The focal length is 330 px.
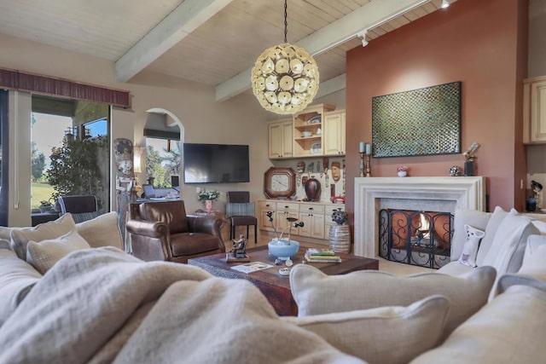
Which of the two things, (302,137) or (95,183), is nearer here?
(95,183)

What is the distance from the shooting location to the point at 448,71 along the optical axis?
407 centimetres

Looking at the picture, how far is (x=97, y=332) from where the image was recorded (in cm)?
54

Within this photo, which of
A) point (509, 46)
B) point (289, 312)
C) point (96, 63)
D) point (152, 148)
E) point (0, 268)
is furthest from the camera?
point (152, 148)

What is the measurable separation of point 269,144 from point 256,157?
41cm

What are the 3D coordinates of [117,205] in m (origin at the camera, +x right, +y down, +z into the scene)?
(-2.23, 0.34, 4.73)

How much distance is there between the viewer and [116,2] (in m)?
3.39

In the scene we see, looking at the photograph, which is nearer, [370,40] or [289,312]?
[289,312]

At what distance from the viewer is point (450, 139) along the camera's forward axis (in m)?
4.04

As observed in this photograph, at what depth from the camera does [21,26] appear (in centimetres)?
365

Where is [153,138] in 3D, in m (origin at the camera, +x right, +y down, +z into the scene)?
(-2.92, -1.07, 8.08)

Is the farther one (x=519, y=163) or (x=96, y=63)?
(x=96, y=63)

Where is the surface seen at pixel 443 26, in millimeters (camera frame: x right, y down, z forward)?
(2121, -1946, 4105)

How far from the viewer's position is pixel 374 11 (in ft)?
12.5

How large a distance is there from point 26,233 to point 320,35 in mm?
3968

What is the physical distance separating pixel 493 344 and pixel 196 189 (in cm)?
546

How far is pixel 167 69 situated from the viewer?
16.8 feet

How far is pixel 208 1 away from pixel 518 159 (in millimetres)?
3730

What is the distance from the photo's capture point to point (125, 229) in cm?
439

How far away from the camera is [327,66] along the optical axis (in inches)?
218

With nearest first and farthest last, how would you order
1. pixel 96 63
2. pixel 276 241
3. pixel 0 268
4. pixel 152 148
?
1. pixel 0 268
2. pixel 276 241
3. pixel 96 63
4. pixel 152 148

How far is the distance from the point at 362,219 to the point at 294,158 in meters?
2.20

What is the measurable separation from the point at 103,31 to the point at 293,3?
2.27 m
